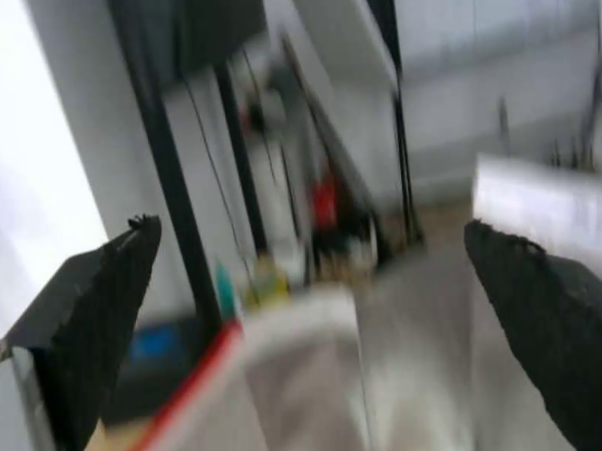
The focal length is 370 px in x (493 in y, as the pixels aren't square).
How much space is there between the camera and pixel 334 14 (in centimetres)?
148.5

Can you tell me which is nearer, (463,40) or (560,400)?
(560,400)

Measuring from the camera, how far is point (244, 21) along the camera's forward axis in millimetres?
1126

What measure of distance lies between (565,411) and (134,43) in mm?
750

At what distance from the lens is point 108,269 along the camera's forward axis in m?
0.091

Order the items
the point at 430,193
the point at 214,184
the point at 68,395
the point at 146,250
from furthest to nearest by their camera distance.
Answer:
the point at 430,193, the point at 214,184, the point at 146,250, the point at 68,395

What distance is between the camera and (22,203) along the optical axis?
72.1cm

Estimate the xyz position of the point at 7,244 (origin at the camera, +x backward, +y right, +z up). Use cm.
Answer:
(-76.0, -63.0, -3.1)

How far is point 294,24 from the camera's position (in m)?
2.615

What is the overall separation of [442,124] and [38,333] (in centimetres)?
298.2

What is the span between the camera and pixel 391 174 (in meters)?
2.974

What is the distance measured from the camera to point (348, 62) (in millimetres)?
1656

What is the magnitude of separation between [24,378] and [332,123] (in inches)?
114.72

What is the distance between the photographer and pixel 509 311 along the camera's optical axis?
0.340 ft

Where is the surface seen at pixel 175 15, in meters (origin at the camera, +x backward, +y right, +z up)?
(-0.765, -0.264, 0.331)

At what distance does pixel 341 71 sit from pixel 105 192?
1.273m

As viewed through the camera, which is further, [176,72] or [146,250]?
[176,72]

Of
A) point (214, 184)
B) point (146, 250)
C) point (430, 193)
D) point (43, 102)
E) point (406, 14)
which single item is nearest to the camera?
point (146, 250)

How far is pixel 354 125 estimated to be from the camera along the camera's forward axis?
288.9 cm

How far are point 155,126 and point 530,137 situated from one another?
111.44 inches

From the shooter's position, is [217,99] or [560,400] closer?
[560,400]

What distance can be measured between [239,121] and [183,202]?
1.835ft

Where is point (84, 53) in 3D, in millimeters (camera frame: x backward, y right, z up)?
(-699, -422, 251)
